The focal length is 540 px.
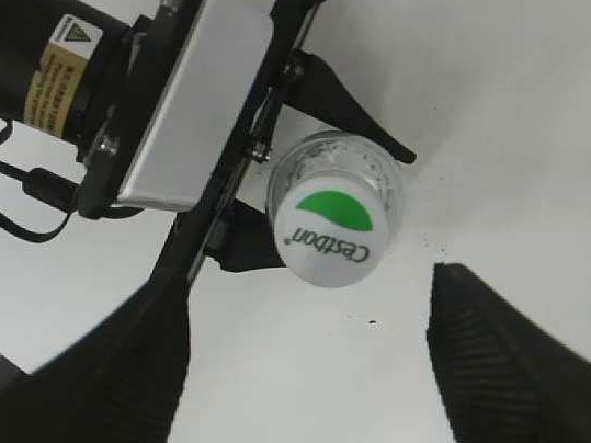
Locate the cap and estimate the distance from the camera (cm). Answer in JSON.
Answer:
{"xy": [334, 235], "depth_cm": 14.7}

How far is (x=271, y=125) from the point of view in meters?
0.229

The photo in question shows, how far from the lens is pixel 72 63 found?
203mm

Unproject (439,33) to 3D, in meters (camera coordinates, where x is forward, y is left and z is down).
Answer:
(0.300, -0.082, -0.107)

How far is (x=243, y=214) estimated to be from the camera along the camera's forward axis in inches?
10.00

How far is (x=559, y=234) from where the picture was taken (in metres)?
0.310

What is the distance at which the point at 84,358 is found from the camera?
0.276 ft

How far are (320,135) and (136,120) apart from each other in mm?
87

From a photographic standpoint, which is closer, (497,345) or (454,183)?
(497,345)

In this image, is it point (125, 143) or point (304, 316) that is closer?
point (125, 143)

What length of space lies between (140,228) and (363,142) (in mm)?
176

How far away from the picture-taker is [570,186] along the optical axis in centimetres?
30.5

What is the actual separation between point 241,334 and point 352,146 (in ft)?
0.564

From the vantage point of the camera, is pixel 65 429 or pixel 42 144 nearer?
pixel 65 429

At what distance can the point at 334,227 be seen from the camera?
147 mm

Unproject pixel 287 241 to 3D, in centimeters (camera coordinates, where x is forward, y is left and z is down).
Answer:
(14.9, 0.2, 0.6)

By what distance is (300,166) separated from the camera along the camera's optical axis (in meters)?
0.205

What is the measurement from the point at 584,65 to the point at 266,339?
245 mm
